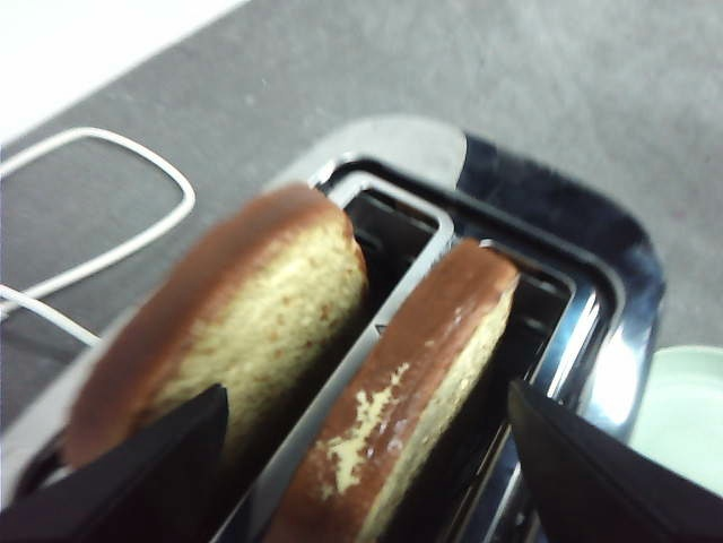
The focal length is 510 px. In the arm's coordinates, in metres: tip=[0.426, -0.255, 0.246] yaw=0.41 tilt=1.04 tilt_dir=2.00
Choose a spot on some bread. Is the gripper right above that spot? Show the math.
Bread: at (414, 389)
Where the gripper would land: (374, 395)
Gap right in the picture ≈ 0.009 m
Gap up in the picture ≈ -0.003 m
Picture right, in the arm's axes = (cos(yaw), sin(yaw)) = (cos(0.41), sin(0.41)) = (0.917, 0.399)
Picture up, in the arm's axes = (-sin(yaw), cos(yaw)) = (-0.399, 0.917)
Move = gap right · picture right + gap up · picture up = 0.009 · (0.917, 0.399) + (-0.003) · (-0.399, 0.917) = (0.009, 0.001) m
Target = tip + move = (0.426, -0.255) + (0.009, 0.001) = (0.435, -0.254) m
Length of the move = √(0.009² + 0.001²) = 0.009 m
Lined up (within 0.02 m)? 0.009 < 0.02, so yes
